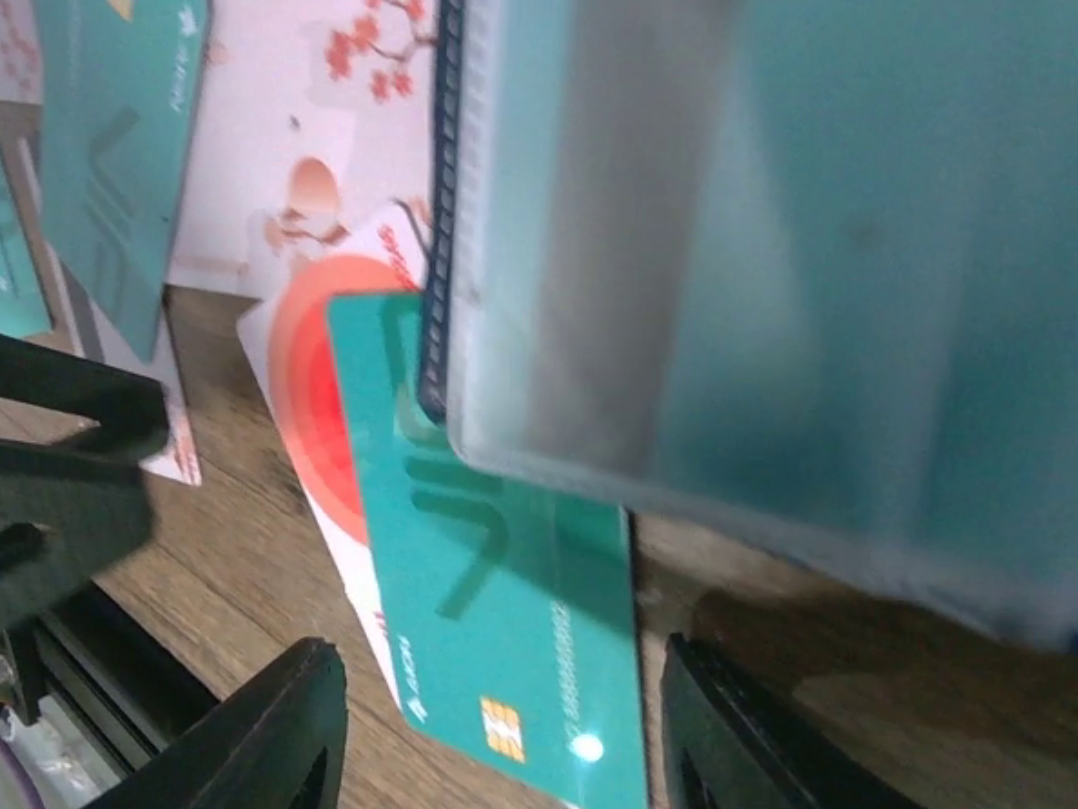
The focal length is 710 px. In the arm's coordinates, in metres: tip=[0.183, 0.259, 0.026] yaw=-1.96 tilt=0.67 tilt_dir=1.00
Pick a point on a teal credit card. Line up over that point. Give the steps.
Teal credit card: pixel (503, 575)
Going straight down, the gripper lands at: (568, 628)
Offset right in the picture ≈ -0.013 m
Offset up in the picture ≈ 0.005 m
Picture right, in the arm's axes = (cos(yaw), sin(yaw)) = (cos(-1.96), sin(-1.96)) = (-0.379, -0.925)
Picture up, in the arm's axes = (-sin(yaw), cos(yaw)) = (0.925, -0.379)
Move = offset right × picture right + offset up × picture up = -0.013 × (-0.379, -0.925) + 0.005 × (0.925, -0.379) = (0.010, 0.010) m
Target = tip + move = (0.183, 0.259) + (0.010, 0.010) = (0.193, 0.269) m
Distance to move = √(0.010² + 0.010²) = 0.014 m
Lined up before moving (within 0.02 m)? 0.014 < 0.02, so yes
